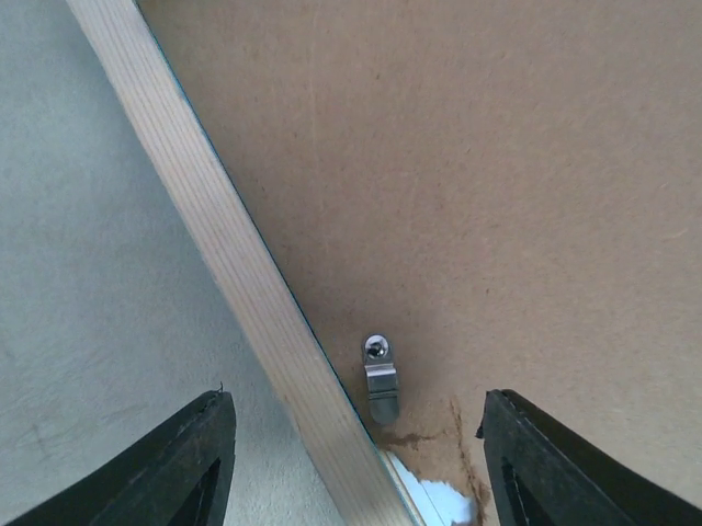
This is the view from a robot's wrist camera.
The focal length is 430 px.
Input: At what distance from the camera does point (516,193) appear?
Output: Estimated at 133 mm.
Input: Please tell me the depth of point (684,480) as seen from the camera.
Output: I'd say 130 mm.
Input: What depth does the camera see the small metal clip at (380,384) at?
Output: Looks like 116 mm.
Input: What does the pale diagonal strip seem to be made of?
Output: It seems to be made of light, straight-grained wood.
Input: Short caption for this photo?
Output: Gripper above a board's edge
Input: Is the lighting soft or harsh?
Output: Soft and fairly dim
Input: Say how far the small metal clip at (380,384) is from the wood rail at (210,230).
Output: Close to 60 mm.
